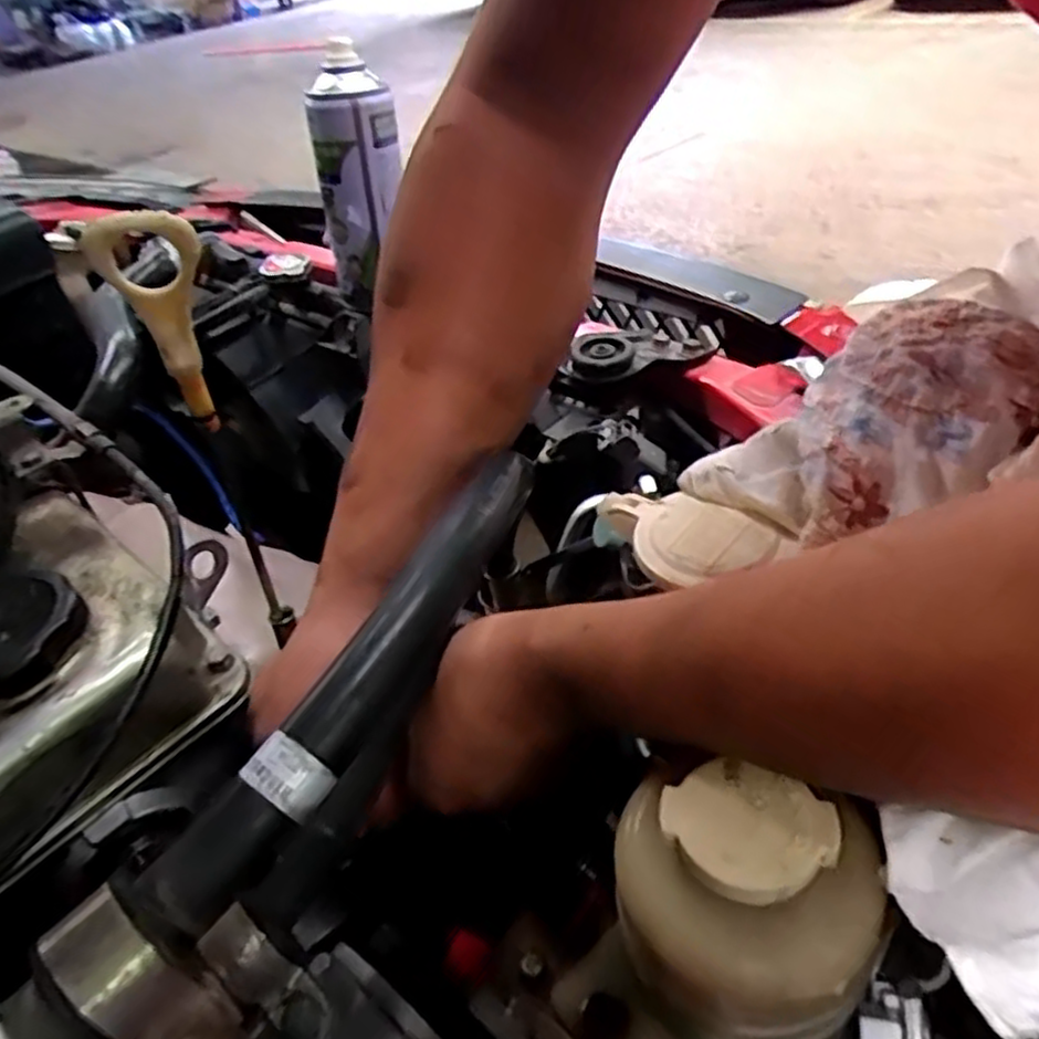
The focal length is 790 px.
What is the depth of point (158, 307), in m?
0.281
